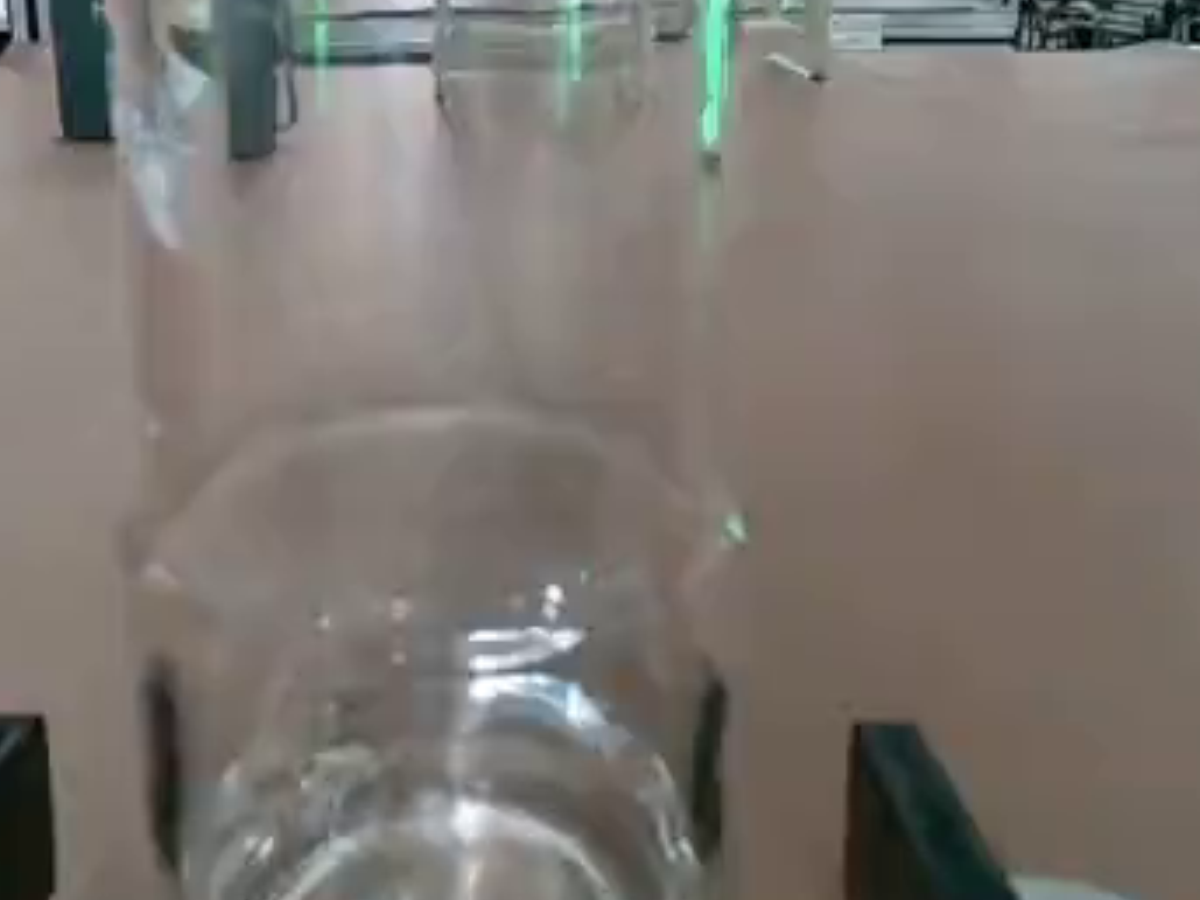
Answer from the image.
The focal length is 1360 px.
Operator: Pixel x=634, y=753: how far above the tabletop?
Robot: 4.8 centimetres
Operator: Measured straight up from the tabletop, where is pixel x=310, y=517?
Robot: 7.4 centimetres
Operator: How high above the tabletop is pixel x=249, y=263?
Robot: 9.6 centimetres
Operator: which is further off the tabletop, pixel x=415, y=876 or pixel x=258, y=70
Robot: Pixel x=258, y=70
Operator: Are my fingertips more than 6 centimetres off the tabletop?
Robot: No
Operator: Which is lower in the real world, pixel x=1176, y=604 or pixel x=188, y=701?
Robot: Pixel x=1176, y=604
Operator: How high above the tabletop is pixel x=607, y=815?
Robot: 4.3 centimetres
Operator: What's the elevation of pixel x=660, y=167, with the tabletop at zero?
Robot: 10.3 centimetres
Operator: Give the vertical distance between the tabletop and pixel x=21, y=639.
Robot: 0.0 centimetres
